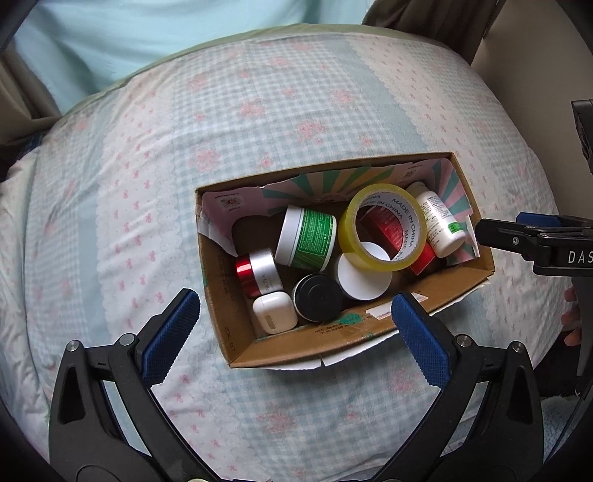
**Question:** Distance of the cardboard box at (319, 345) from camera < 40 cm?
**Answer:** yep

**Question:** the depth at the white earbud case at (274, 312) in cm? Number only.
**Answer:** 23.3

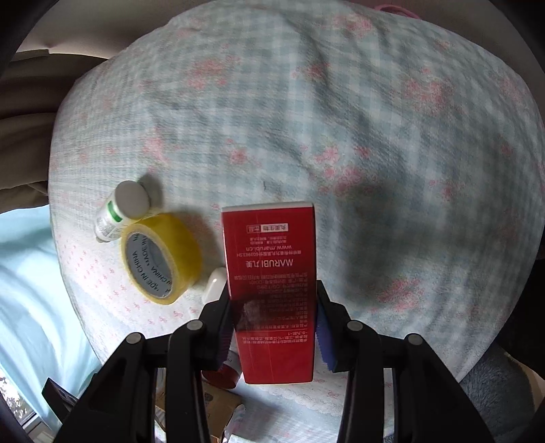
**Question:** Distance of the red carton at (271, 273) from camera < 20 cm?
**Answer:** yep

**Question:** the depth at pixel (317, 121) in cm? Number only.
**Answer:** 14.2

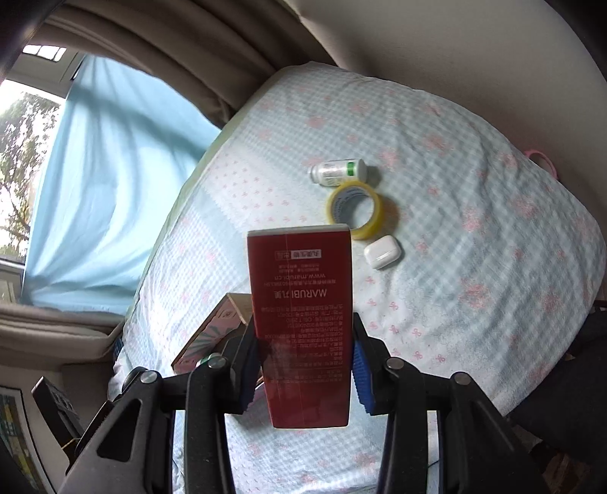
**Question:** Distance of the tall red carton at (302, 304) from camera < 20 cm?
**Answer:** yep

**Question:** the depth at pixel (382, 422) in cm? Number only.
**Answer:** 32.0

